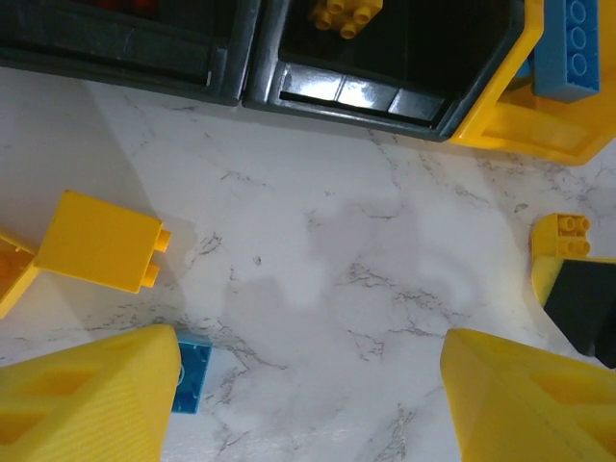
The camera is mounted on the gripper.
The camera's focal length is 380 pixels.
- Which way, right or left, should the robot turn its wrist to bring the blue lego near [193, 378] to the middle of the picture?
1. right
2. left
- 2
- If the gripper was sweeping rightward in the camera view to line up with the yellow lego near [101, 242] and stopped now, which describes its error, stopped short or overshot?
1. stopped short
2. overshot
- 2
